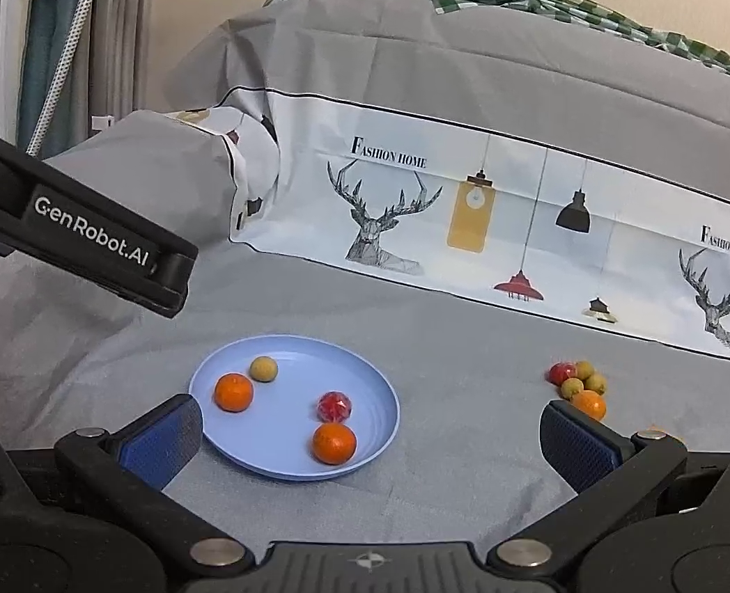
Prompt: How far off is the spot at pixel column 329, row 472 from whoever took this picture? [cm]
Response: 40.4

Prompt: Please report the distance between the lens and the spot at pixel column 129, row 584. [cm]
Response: 4.9

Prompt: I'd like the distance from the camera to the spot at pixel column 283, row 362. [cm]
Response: 54.8

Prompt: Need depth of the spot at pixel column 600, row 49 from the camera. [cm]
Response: 73.6

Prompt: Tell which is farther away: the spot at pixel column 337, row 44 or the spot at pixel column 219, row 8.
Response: spot at pixel column 219, row 8

